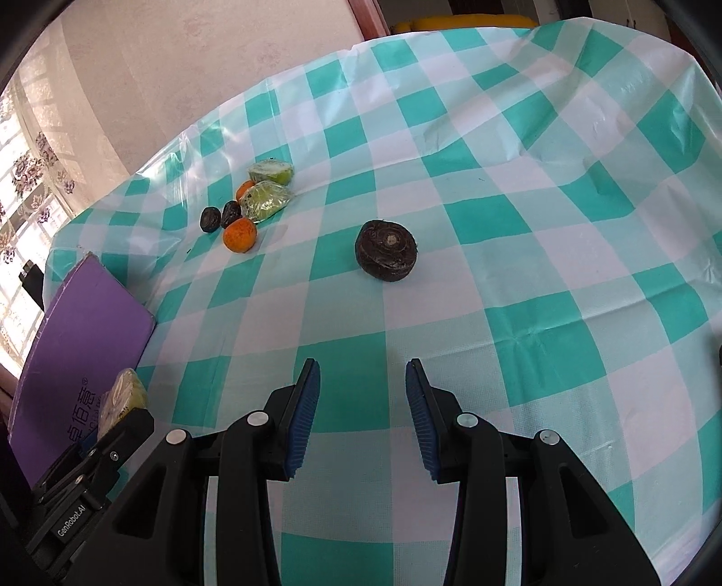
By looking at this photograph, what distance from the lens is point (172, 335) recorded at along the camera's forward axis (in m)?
0.23

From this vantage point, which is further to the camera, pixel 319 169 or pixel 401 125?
pixel 319 169

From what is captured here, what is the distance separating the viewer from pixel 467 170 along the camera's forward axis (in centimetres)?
24.7

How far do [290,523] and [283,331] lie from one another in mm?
124

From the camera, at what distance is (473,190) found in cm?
22.1

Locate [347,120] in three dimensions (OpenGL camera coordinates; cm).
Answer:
(-2.3, 25.4, -33.6)

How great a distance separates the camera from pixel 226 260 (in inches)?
11.27

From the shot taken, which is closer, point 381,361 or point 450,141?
point 381,361

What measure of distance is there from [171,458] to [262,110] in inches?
18.39

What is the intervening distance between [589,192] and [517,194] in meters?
0.07

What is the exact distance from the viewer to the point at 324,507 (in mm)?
104

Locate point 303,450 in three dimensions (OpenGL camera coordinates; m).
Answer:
(-0.020, -0.050, -0.081)

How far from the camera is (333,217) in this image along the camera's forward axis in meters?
0.26

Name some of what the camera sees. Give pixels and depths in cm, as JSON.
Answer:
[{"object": "dark round fruit", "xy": [386, 250], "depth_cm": 16.8}]

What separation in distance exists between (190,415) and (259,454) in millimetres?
144

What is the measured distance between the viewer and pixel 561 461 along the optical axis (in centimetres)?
5.3

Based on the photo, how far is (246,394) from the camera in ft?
0.53

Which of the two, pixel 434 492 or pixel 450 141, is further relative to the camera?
pixel 450 141
